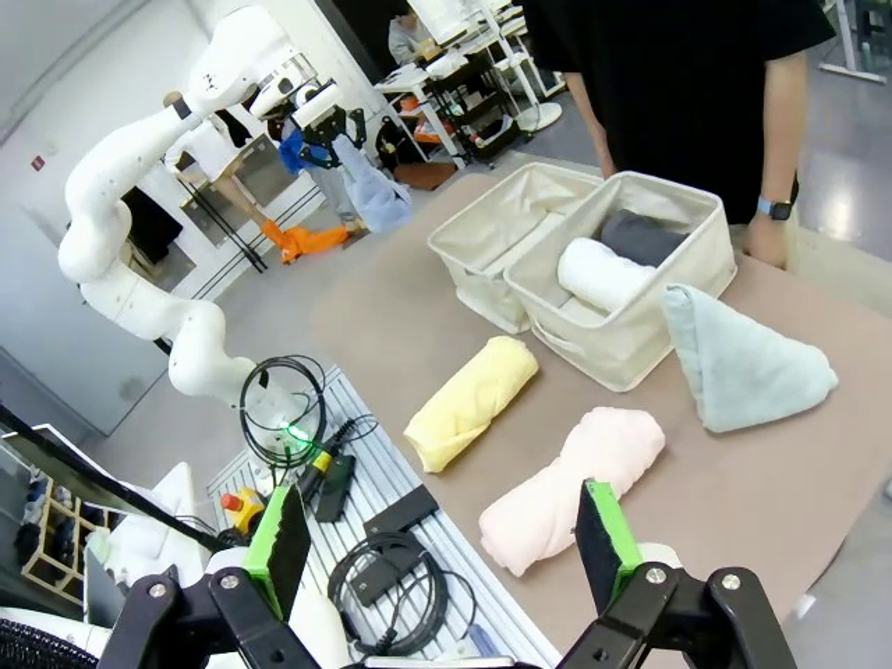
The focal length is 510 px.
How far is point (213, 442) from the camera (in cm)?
280.7
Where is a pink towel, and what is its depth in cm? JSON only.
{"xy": [527, 526], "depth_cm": 53.2}
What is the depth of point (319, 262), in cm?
364.5
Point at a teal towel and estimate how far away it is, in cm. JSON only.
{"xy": [750, 375], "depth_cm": 48.1}
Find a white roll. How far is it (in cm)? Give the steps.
Pixel: (602, 278)
Edge pixels: (589, 303), (613, 252)
Size in the image = √((613 - 589)² + (303 - 252)²) = 56 px
True size ≈ 8.5 cm
Depth = focal length × true size / size in the image = 510 × 8.5 / 56 = 77.4 cm
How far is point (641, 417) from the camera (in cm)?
55.3
